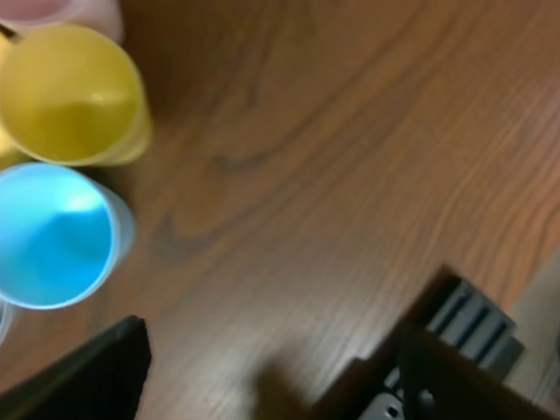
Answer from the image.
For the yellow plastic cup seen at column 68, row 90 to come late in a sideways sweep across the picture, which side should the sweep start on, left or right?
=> right
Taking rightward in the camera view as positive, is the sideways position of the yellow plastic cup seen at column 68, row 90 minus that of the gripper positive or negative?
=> negative
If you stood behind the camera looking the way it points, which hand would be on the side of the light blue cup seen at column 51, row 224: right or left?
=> left
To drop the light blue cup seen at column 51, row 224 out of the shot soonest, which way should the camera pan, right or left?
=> right
